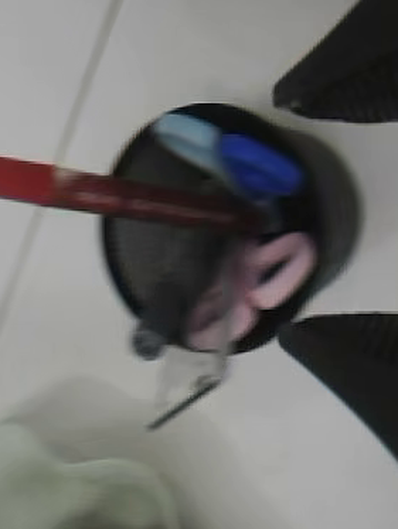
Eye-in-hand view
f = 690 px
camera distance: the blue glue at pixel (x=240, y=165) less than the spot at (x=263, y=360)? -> yes
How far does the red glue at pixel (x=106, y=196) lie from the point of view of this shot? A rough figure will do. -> 190 millimetres
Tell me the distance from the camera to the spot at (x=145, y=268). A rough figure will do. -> 244 millimetres
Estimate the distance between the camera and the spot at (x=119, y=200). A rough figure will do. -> 193 millimetres
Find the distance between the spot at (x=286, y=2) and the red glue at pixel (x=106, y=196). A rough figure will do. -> 168 millimetres
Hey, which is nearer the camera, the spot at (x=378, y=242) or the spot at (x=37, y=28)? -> the spot at (x=378, y=242)
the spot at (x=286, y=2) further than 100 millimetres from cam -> yes
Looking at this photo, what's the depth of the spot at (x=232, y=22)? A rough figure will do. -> 320 millimetres
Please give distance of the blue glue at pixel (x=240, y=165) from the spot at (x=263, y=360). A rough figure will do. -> 150 millimetres
